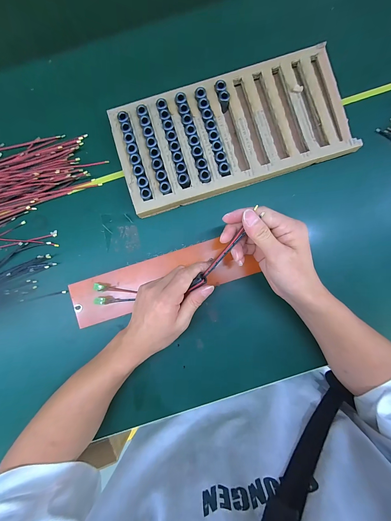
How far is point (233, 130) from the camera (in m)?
0.334
